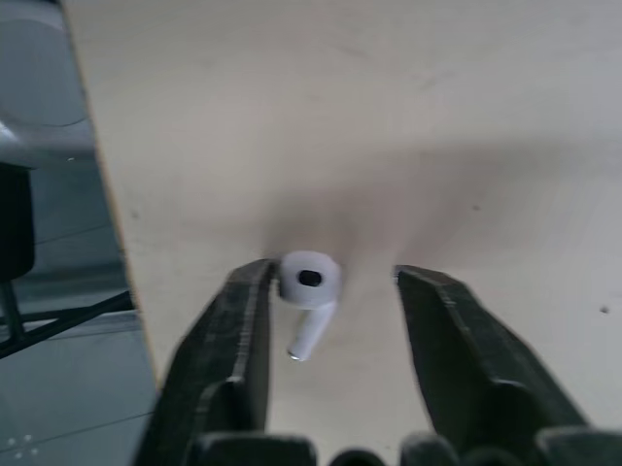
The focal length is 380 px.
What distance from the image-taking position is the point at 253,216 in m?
0.097

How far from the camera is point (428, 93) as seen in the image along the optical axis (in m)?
0.092

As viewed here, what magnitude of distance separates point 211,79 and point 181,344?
2.34 inches

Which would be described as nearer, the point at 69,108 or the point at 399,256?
the point at 399,256

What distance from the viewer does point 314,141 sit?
9.2 centimetres

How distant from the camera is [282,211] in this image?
97 millimetres

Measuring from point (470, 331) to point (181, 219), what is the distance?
71mm

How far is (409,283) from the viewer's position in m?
0.091

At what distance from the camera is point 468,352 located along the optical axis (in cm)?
6.4

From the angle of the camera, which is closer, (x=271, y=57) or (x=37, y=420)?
(x=271, y=57)

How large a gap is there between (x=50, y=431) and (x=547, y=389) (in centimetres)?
109.2

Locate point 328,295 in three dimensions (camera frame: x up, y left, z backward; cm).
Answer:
(-1.6, -0.4, -10.0)

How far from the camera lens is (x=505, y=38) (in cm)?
8.9

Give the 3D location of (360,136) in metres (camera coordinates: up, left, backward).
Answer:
(0.024, -0.011, -0.093)

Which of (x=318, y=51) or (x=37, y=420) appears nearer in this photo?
(x=318, y=51)

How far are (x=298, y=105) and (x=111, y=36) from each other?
0.045m

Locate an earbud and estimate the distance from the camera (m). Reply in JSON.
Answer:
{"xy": [309, 282], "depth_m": 0.099}

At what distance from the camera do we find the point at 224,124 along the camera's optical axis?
0.296 ft
